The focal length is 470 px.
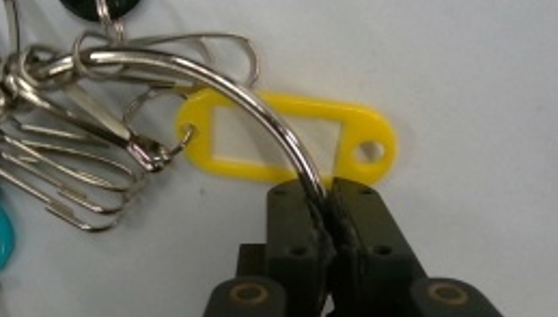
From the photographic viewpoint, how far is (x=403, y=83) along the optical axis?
0.108 meters

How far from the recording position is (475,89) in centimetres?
10.8

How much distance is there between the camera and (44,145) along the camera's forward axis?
0.102 m

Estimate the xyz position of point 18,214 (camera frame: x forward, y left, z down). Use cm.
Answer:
(11.2, 6.3, 1.4)

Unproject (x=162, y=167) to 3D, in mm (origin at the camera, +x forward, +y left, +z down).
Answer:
(105, 26, 2)

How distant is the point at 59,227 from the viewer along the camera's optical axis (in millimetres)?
112

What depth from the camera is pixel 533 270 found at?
0.109 m

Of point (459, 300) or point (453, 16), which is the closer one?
point (459, 300)

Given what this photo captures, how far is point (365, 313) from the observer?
7.2cm

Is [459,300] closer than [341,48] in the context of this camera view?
Yes

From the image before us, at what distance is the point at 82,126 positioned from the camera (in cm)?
10.0

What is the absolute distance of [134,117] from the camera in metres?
0.107

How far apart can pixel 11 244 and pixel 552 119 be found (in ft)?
0.429

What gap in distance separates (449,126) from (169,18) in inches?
2.72

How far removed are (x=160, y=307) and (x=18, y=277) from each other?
3.6 centimetres

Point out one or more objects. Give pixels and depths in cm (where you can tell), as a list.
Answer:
- yellow tag (360, 128): 9.9 cm
- large steel ring (246, 95)

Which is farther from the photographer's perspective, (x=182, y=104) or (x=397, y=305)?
(x=182, y=104)
